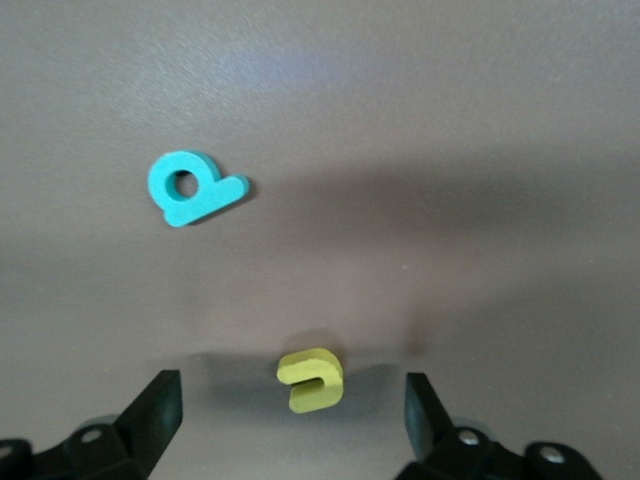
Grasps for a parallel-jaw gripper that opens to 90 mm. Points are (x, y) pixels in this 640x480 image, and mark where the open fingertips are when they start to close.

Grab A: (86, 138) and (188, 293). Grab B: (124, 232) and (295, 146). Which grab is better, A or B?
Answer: B

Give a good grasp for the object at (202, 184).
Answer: [[166, 119], [230, 237]]

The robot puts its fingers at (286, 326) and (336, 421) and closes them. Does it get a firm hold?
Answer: Yes

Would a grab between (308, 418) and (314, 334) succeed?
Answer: Yes

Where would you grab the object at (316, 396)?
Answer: [[263, 391], [367, 357]]

